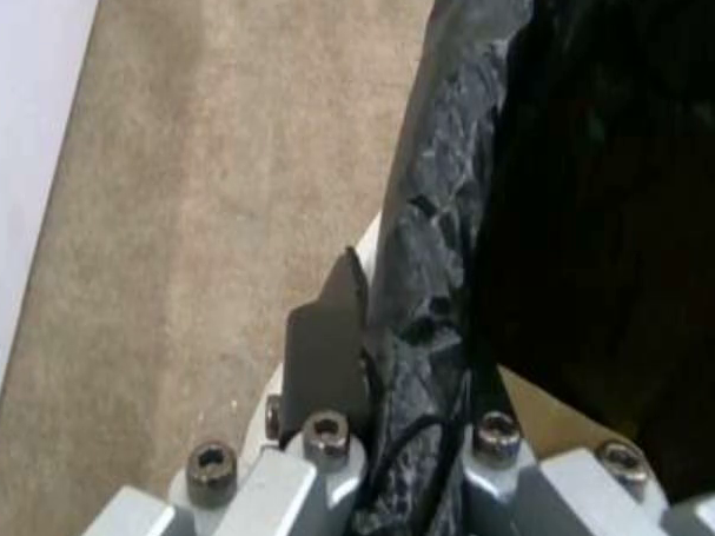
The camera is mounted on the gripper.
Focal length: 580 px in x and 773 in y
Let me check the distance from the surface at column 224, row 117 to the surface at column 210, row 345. approximately 24.0 cm
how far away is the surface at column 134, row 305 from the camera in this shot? approximately 56.2 cm
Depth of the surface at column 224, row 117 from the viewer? approximately 69.3 cm
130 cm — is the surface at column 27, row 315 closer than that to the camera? yes
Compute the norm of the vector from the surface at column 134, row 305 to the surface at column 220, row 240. approximately 10.3 cm
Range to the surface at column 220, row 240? approximately 61.0 cm
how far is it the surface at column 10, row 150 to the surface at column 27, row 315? approximately 12.2 cm
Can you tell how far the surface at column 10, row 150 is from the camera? approximately 50.8 cm
